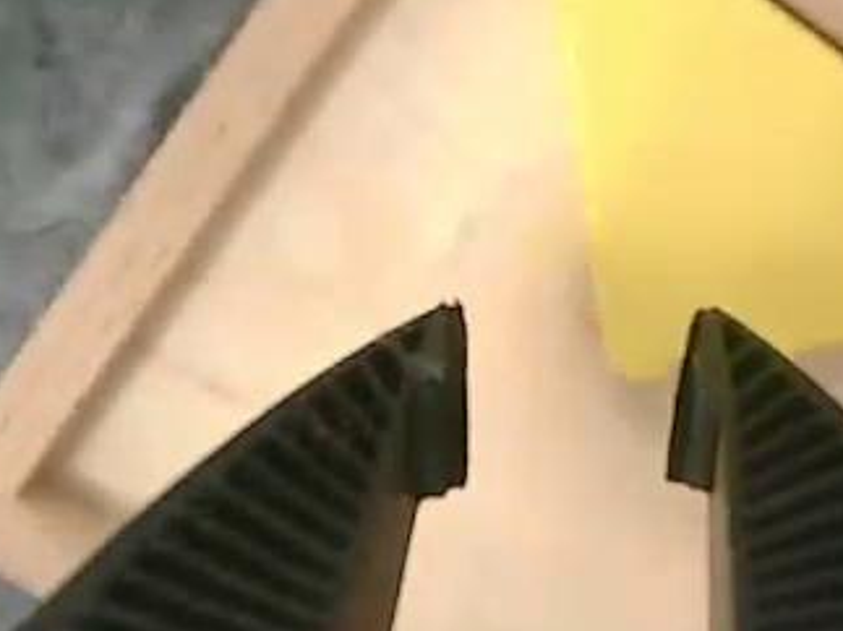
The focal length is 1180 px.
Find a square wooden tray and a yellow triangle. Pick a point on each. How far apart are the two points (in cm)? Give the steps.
Square wooden tray: pixel (366, 165), depth ≈ 15.2 cm
Yellow triangle: pixel (766, 183), depth ≈ 14.7 cm
Offset in the image plane ≈ 5.0 cm
Depth offset = 15.2 - 14.7 = 0.5 cm
Straight-line distance = √(offset in the image plane² + depth offset²) = √(5.0² + 0.5²) = 5.0 cm
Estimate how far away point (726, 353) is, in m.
0.119
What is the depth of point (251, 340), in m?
0.153
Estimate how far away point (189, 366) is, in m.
0.153
